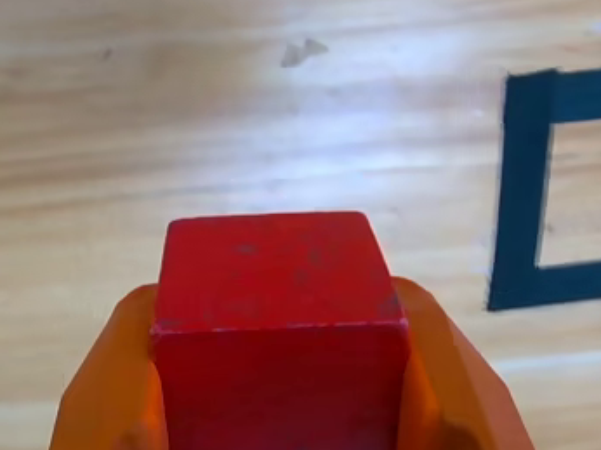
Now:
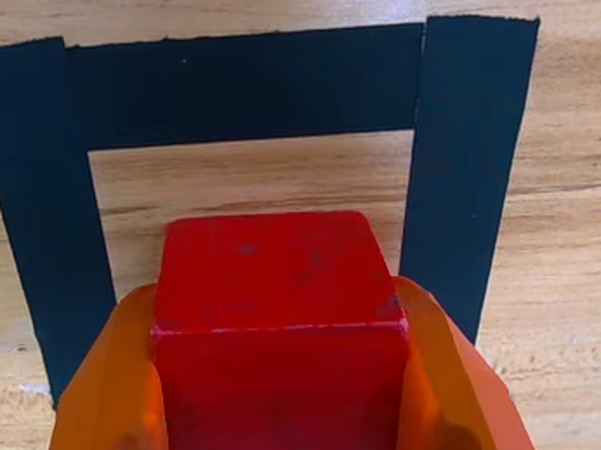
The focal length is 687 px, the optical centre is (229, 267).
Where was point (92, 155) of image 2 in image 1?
[555, 126]
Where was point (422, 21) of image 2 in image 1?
out of view
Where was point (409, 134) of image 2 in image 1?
out of view
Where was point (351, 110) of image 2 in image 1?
out of view
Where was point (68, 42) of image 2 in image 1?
[560, 70]
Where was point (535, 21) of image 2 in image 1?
out of view
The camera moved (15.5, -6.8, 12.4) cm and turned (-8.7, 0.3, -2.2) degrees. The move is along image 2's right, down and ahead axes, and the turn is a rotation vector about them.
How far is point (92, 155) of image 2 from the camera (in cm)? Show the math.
In image 1: (555, 126)
Lens distortion: small
Corrected for the turn = (555, 126) rotated by (8.7, -0.3, 2.2) degrees = (572, 27)
Parallax in x = 572 - 92 = 480 px
Pixels from centre = 572 - 229 = 343 px
Depth = (focal length × move right - pixels from centre × move ahead) / parallax = (687 × 15.5 - 343 × 12.4) / 480 = (10648.5 - 4253.2) / 480 = 6395.3 / 480 = 13.3 cm
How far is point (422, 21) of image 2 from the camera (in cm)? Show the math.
In image 1: out of view, so can't triangulate
Depth by eye ≈ 11.8 cm
